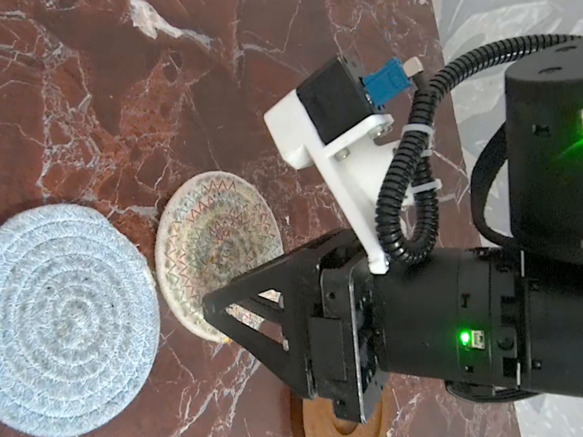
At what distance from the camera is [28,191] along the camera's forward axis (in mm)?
214

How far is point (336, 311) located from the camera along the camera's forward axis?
19.9cm

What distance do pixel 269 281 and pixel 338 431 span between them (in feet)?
0.588

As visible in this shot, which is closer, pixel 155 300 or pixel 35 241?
pixel 35 241

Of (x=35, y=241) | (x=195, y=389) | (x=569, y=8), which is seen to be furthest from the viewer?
(x=569, y=8)

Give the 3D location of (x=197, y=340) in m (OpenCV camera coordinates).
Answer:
(-0.060, 0.072, 0.278)

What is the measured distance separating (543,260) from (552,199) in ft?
0.127

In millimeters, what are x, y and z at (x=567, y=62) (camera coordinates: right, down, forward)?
(85, -46, 169)

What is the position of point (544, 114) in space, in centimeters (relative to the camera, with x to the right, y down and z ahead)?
(7.5, -2.9, 16.0)

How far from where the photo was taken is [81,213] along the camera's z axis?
0.740ft

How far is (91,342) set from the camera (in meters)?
0.219

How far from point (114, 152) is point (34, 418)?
0.139m

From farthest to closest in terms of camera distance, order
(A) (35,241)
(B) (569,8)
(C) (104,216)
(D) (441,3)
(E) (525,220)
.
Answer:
(D) (441,3) > (B) (569,8) > (C) (104,216) > (A) (35,241) > (E) (525,220)

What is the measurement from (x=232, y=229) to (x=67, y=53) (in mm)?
141

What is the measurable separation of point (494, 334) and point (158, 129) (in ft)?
0.673

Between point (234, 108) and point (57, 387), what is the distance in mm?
211

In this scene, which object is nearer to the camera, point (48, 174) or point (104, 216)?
point (48, 174)

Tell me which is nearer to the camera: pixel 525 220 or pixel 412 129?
pixel 525 220

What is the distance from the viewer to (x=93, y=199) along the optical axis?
0.787ft

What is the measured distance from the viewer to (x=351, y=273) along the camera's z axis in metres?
0.198

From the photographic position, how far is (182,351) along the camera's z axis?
0.268 meters

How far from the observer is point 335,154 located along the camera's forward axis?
220mm

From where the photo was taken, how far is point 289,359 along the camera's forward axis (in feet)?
0.751
